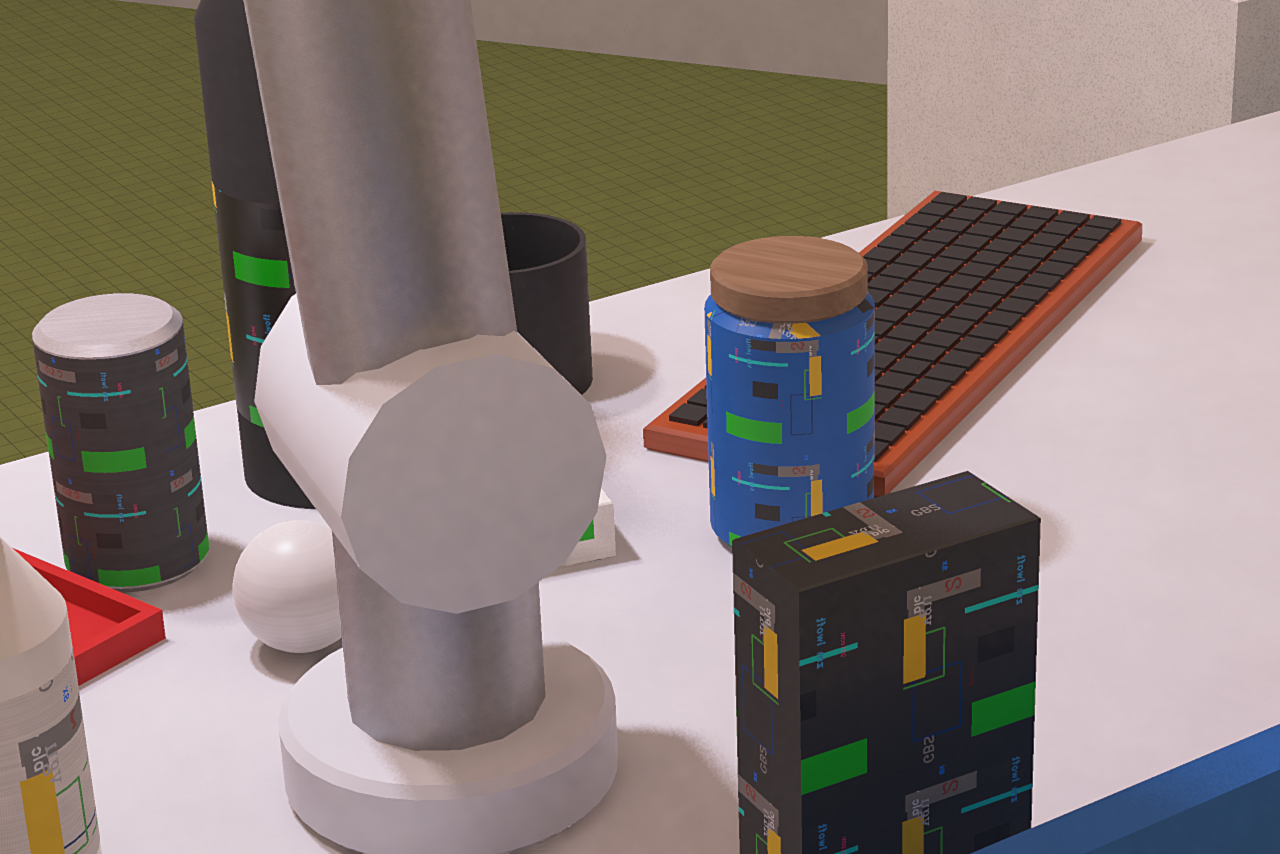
how far away is the spot at pixel [1109, 256] from the camera in this shot
(Unit: mm)
=> 1523 mm
What's the distance between the ball at [289, 587] and the can at [122, 440] (mm)?
=> 114 mm
From the camera's point of view, is the jar at [788, 383] or the spot at pixel [841, 625] farther away?
=> the jar at [788, 383]
How far is the spot at pixel [866, 520] to the jar at [788, 383] (mm)?
=> 295 mm
Compare the depth of the ball at [289, 587] and the spot at pixel [866, 520]; which is closer to the camera?
=> the spot at pixel [866, 520]
Looking at this photo, what's the depth of the can at [122, 440] (mm)?
=> 1200 mm
